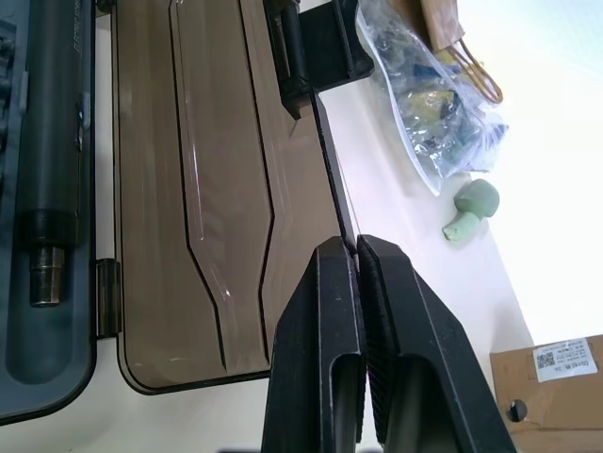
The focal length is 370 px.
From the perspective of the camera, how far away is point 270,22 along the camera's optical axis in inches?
5.01

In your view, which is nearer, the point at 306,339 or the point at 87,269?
the point at 306,339

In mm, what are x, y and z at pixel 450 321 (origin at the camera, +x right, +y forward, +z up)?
(27, 66, -17)

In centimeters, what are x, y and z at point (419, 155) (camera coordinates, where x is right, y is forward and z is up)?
(12.3, 37.9, 7.1)

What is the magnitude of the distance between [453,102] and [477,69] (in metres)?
0.105

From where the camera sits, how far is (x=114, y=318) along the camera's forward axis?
0.127 metres

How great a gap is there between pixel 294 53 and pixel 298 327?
9.4 centimetres

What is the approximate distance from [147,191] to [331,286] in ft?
0.338

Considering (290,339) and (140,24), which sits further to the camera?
(140,24)

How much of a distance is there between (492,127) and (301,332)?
17.87 inches

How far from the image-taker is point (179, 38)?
15.2cm

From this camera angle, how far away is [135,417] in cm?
12.6

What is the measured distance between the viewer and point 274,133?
12.4cm

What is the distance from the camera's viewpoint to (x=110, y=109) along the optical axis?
0.159m

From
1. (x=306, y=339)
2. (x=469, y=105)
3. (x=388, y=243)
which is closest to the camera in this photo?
(x=306, y=339)

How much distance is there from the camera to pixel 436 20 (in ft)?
1.231

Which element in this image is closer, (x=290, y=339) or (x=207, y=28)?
(x=290, y=339)

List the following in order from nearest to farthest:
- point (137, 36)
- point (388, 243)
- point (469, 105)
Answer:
1. point (388, 243)
2. point (137, 36)
3. point (469, 105)

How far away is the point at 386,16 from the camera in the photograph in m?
0.384

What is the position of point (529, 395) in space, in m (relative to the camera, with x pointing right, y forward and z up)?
(0.208, 0.331, -0.155)

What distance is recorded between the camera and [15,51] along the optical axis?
0.453ft

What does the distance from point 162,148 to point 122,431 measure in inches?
4.06

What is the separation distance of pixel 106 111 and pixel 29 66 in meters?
0.030
